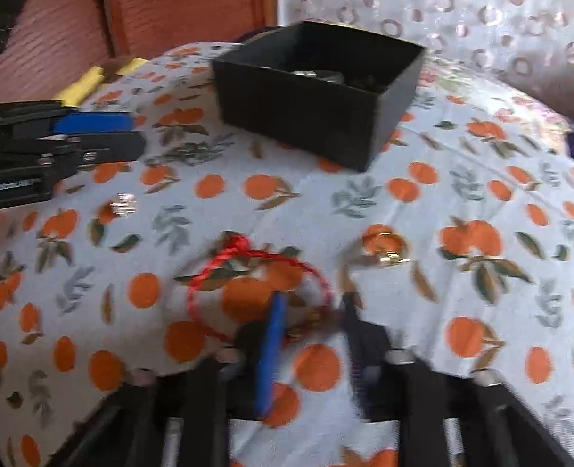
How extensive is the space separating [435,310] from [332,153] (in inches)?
4.43

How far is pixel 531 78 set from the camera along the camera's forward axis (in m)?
1.164

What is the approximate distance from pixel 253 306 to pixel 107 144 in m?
0.119

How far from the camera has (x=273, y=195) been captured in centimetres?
17.1

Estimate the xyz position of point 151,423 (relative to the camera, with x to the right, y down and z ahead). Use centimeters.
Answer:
(-3.3, 4.4, 5.2)

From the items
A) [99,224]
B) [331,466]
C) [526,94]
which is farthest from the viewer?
[526,94]

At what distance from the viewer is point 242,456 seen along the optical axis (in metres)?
0.092

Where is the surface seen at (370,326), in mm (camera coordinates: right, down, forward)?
(30, 34, 99)

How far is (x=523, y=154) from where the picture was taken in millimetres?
188

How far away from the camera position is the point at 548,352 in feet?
0.322

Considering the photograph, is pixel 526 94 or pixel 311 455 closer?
pixel 311 455

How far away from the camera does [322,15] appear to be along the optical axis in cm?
169.8

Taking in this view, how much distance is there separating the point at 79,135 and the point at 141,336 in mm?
109

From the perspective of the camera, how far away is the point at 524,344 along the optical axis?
4.11 inches

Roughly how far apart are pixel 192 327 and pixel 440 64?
1.275m

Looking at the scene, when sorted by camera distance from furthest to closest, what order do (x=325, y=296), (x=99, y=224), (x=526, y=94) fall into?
1. (x=526, y=94)
2. (x=99, y=224)
3. (x=325, y=296)

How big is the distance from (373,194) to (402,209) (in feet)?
0.065

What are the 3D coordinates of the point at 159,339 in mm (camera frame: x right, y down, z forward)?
(-62, 50, 123)

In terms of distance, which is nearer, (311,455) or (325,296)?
(311,455)

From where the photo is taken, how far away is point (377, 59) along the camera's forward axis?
21.5 cm

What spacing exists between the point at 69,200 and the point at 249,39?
1089 millimetres

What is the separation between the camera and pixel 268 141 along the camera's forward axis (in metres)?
0.202
